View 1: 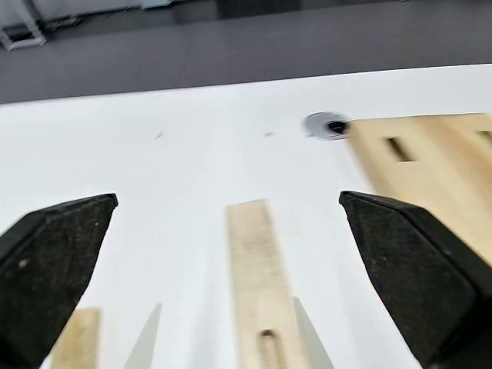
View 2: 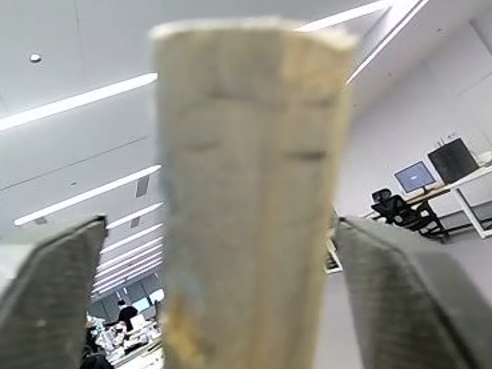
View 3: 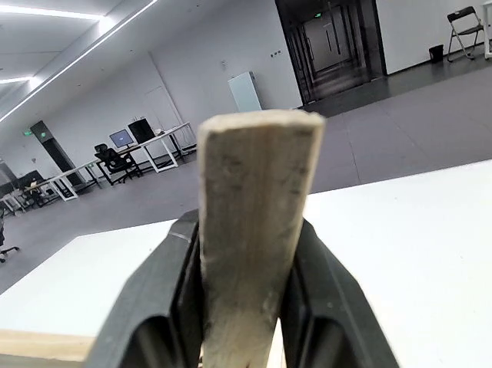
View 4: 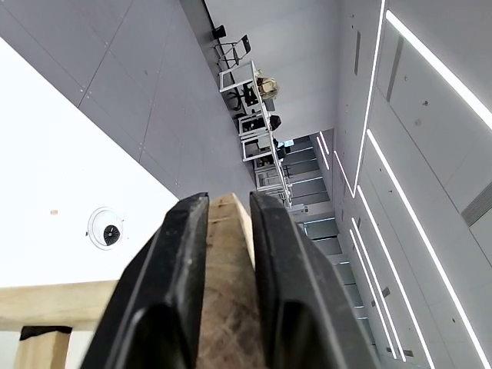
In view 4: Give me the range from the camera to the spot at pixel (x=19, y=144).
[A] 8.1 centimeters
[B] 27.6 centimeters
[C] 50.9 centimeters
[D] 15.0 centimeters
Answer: B
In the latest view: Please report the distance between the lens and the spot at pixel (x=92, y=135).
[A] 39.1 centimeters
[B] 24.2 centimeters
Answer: A
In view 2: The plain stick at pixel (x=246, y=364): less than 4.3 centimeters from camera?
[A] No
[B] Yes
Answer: A
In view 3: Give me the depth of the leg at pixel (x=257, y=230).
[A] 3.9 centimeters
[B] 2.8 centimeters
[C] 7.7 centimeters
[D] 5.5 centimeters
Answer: D
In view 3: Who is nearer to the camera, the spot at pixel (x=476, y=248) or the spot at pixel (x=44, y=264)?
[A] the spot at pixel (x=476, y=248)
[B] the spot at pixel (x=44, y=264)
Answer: A
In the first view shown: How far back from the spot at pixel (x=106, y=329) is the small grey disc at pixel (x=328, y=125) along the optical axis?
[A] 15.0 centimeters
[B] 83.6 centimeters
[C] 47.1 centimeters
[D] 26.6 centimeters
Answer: A
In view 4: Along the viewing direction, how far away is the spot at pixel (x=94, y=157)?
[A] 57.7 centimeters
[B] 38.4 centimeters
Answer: B
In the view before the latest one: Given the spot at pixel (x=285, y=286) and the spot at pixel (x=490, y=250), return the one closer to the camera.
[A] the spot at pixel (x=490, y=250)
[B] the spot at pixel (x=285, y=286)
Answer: B
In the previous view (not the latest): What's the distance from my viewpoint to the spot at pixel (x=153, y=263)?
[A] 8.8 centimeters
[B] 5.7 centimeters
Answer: B
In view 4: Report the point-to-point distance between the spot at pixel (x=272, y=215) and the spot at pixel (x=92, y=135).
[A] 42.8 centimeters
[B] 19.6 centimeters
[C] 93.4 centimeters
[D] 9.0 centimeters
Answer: A
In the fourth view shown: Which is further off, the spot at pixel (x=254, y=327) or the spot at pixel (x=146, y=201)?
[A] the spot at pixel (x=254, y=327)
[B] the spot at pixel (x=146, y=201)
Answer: B
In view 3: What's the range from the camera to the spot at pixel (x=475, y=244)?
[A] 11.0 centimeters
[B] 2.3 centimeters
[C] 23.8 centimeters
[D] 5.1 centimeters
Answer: C
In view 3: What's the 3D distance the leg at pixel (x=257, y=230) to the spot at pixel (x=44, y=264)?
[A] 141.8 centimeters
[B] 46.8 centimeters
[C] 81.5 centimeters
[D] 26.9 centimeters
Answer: C
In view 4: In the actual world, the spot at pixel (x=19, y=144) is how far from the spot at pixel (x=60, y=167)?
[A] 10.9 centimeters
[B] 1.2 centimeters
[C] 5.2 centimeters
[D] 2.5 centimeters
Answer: C
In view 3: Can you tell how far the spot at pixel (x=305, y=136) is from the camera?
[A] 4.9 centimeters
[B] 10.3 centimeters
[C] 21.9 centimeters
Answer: A
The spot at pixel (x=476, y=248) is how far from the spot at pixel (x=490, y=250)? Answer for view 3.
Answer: 1.1 centimeters.
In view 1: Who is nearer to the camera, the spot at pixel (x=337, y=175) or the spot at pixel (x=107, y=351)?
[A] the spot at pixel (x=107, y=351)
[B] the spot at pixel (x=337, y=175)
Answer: A
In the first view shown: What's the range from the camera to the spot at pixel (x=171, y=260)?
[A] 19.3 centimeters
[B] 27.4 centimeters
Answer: A
